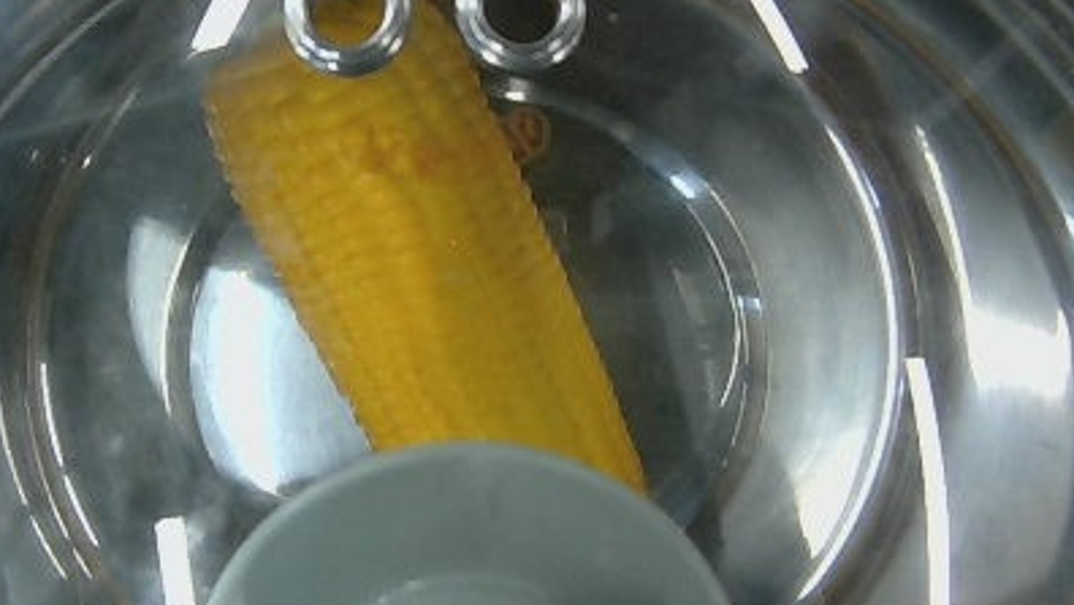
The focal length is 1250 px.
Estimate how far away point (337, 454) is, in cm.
28.4
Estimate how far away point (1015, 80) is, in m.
0.189
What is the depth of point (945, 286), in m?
0.242
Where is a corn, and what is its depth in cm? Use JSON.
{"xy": [381, 193], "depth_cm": 21.9}
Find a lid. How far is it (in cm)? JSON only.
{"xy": [882, 221], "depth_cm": 25.0}
